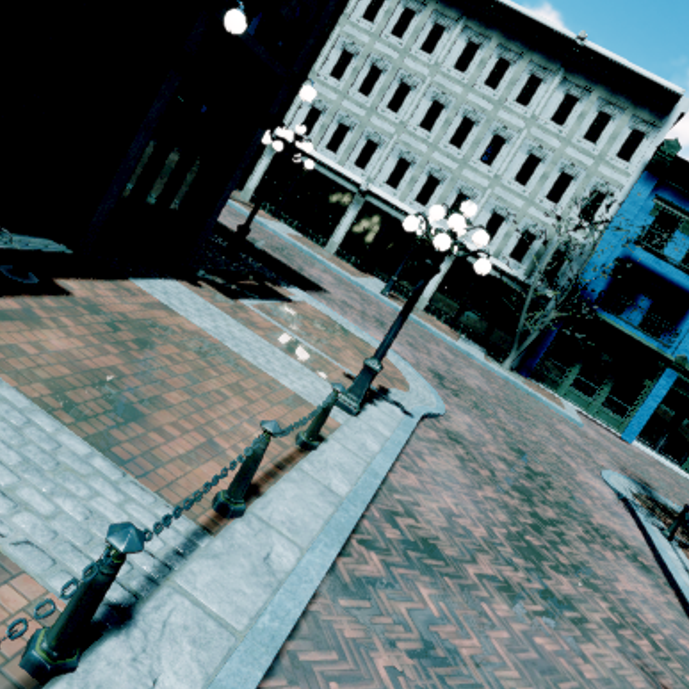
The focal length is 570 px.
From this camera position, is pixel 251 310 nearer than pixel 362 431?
No

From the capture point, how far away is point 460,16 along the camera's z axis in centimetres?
2398

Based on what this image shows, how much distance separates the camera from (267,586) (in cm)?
460

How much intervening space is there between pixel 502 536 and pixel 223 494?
467 cm

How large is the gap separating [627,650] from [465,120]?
2246 cm

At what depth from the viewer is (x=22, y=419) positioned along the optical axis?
4861 millimetres

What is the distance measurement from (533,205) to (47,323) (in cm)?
2183

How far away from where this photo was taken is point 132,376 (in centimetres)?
646

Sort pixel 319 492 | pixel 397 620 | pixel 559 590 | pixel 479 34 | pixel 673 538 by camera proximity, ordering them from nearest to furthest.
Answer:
pixel 397 620 < pixel 319 492 < pixel 559 590 < pixel 673 538 < pixel 479 34

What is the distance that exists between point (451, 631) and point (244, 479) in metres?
2.46

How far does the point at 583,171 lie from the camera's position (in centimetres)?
2348

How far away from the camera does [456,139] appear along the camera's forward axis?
24.8 m

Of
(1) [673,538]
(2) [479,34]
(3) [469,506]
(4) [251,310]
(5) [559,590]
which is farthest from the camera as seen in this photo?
(2) [479,34]

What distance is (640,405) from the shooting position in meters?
23.4

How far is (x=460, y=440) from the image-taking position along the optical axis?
36.9 ft

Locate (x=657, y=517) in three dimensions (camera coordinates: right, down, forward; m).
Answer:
(7.85, 4.26, 14.02)

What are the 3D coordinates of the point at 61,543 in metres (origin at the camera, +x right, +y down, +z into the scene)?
(-1.80, 1.26, 3.98)

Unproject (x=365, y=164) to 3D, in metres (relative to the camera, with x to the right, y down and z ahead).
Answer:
(1.07, -8.50, 26.05)

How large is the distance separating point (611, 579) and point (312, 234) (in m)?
21.0

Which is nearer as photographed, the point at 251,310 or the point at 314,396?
the point at 314,396

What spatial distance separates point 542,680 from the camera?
5.62 meters

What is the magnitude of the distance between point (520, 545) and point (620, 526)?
4.99 meters

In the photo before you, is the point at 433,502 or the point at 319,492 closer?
the point at 319,492
